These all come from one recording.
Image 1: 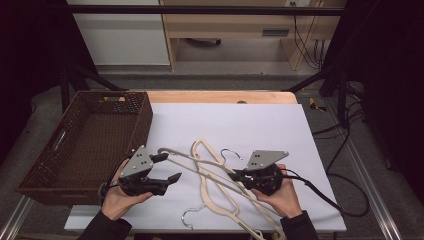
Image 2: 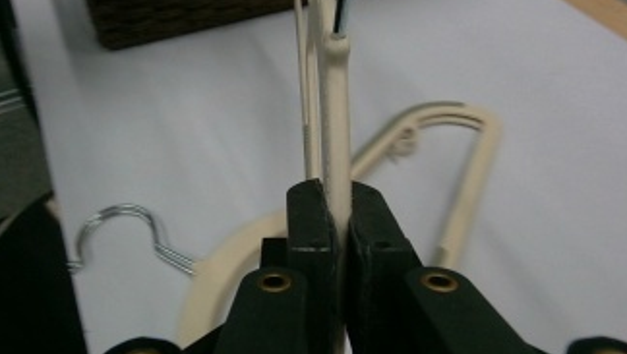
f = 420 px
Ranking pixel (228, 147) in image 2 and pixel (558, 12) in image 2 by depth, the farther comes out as pixel (558, 12) in image 2.
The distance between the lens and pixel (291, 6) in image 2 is 40.2 centimeters.
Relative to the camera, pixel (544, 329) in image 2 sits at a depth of 23.3 centimeters.
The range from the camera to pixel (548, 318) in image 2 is 23.7 centimeters.
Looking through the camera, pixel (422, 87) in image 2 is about 35.0 centimeters away.
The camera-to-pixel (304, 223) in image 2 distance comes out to 8.1 centimeters.
